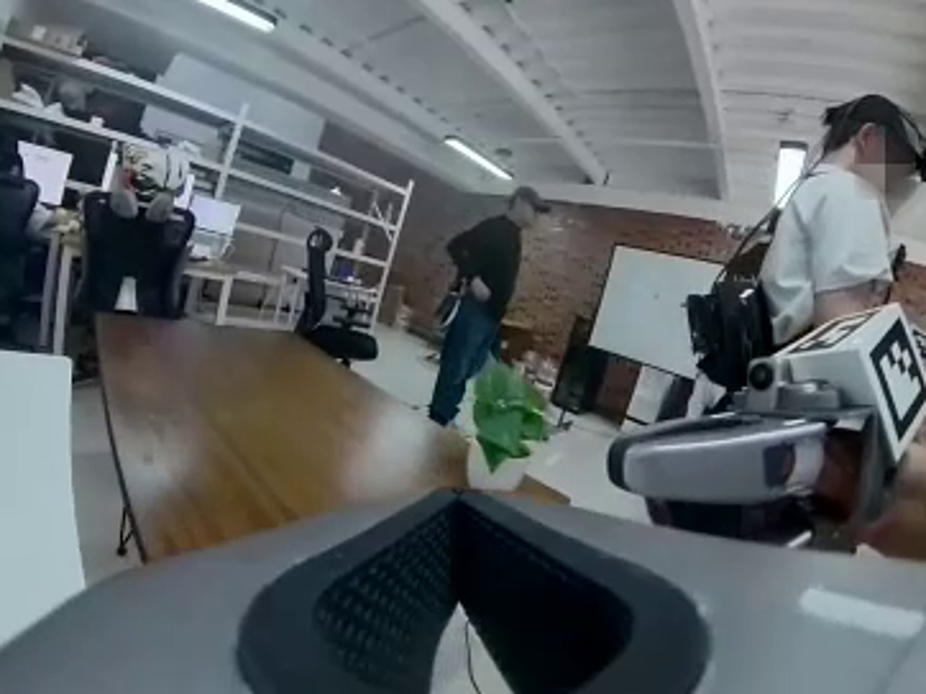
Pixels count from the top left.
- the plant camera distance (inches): 21
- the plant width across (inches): 4
